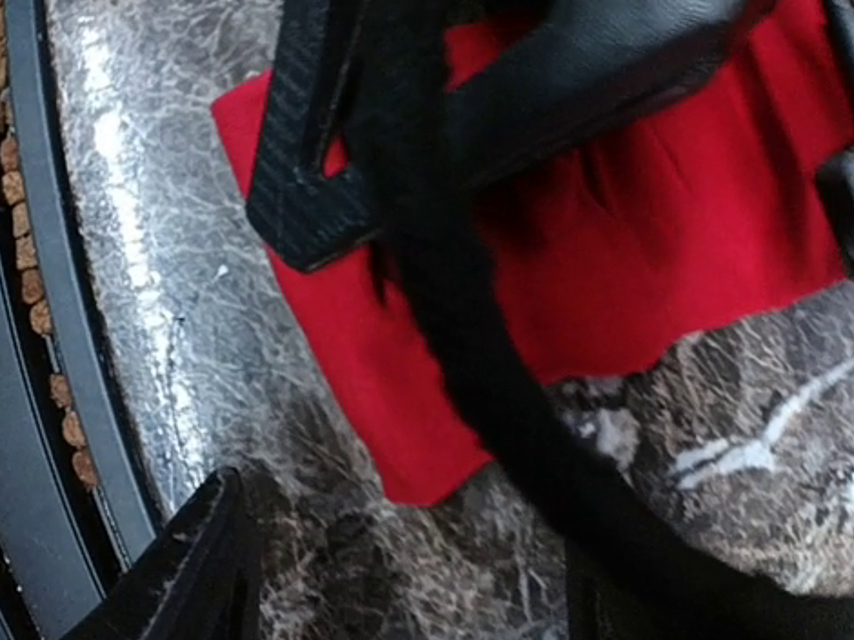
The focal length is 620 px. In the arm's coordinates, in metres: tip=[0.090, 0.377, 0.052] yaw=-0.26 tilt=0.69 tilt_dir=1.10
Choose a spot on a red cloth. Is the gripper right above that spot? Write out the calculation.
Red cloth: pixel (678, 226)
Going straight down, the gripper lands at: (388, 461)
Offset right in the image ~ 0.059 m
Offset up in the image ~ 0.045 m
Image right, in the arm's axes = (cos(yaw), sin(yaw)) = (cos(-0.26), sin(-0.26)) = (0.966, -0.257)
Image up, in the arm's axes = (-sin(yaw), cos(yaw)) = (0.257, 0.966)
Move = offset right * image right + offset up * image up = 0.059 * (0.966, -0.257) + 0.045 * (0.257, 0.966) = (0.069, 0.028) m
New position = tip + move = (0.090, 0.377) + (0.069, 0.028) = (0.159, 0.405) m
Distance to move = sqrt(0.069**2 + 0.028**2) = 0.074 m
Lined up (within 0.02 m)? 0.074 >= 0.02, so no
